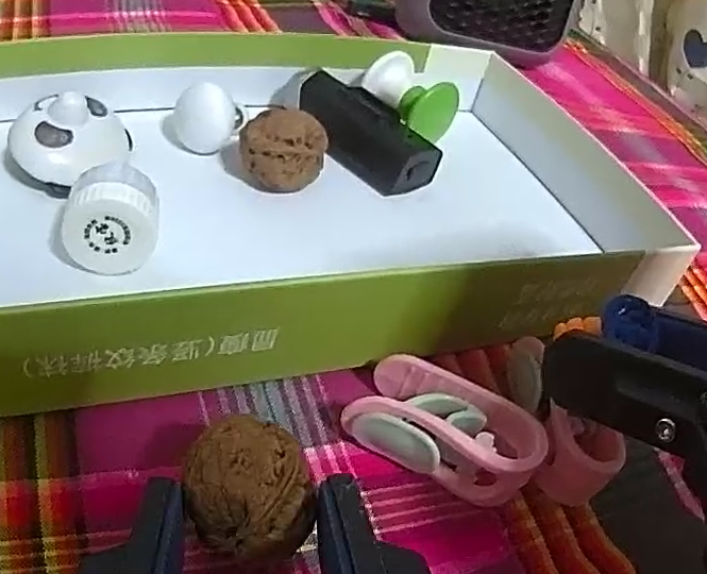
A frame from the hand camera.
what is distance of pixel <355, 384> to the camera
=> Along the camera's viewing axis, pixel <355, 384> is 17.6 centimeters out.
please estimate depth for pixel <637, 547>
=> In camera coordinates, pixel <637, 547> has a depth of 15.9 centimeters.
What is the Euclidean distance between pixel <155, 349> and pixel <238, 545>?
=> The straight-line distance between pixel <155, 349> and pixel <238, 545> is 5.2 centimeters.
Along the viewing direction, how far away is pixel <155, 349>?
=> Pixel <155, 349> is at a depth of 14.0 centimeters.
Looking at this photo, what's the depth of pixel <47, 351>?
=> Pixel <47, 351> is at a depth of 12.7 centimeters.
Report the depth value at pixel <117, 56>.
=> The depth of pixel <117, 56> is 22.9 centimeters.
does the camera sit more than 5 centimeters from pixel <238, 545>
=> Yes.
